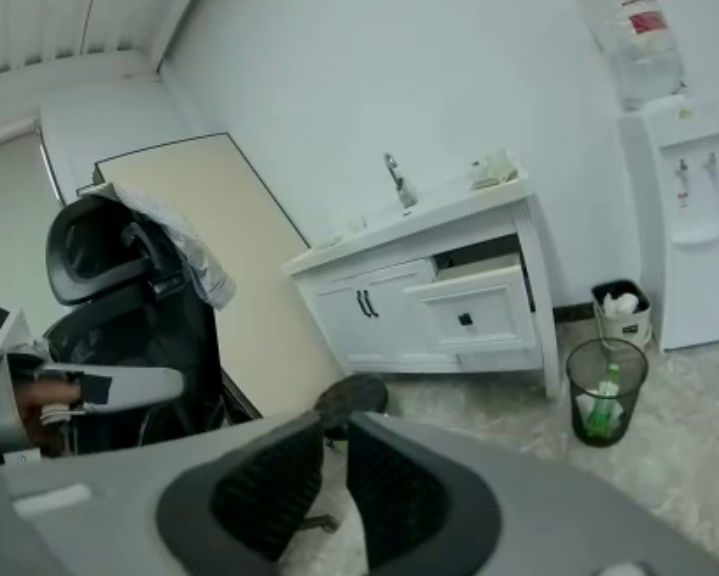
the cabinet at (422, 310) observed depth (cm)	69
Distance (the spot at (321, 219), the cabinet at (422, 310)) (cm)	105
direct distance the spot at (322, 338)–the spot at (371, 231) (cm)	86
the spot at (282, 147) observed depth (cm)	141
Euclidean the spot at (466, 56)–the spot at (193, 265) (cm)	120
